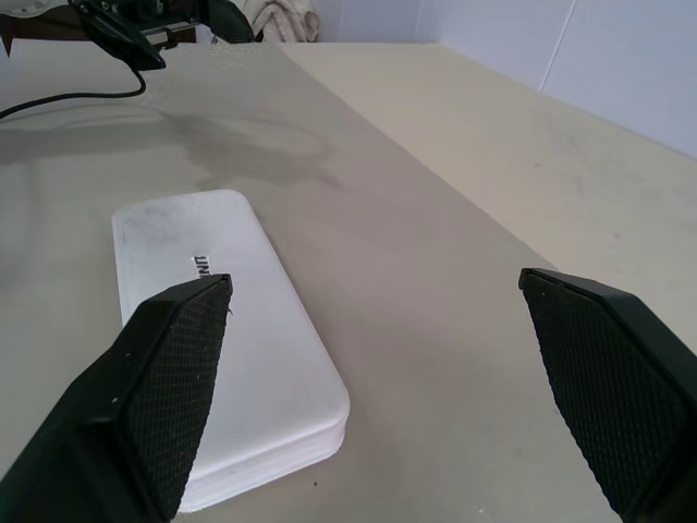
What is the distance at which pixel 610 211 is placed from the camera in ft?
1.32

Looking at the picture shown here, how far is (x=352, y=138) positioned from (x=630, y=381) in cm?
42.1

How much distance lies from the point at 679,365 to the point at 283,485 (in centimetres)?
15.9

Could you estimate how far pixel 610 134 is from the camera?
1.869ft

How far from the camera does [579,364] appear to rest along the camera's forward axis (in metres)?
0.08

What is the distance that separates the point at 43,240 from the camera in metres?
0.28

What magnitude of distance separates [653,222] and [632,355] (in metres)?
0.41

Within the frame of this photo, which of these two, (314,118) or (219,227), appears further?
(314,118)

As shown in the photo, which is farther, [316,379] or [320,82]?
[320,82]

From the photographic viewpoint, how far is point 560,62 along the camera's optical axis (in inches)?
25.33

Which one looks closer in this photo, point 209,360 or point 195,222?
point 209,360

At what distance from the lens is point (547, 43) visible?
65.2 centimetres

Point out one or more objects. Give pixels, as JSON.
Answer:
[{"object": "pencil case", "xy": [229, 328]}]

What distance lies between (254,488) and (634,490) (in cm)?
14.9

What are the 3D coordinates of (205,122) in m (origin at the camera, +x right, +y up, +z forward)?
(-0.141, 0.140, 0.438)

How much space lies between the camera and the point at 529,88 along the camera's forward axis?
700mm

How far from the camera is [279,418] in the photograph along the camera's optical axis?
0.561 feet

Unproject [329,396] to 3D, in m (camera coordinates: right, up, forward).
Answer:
(-0.006, -0.058, 0.183)
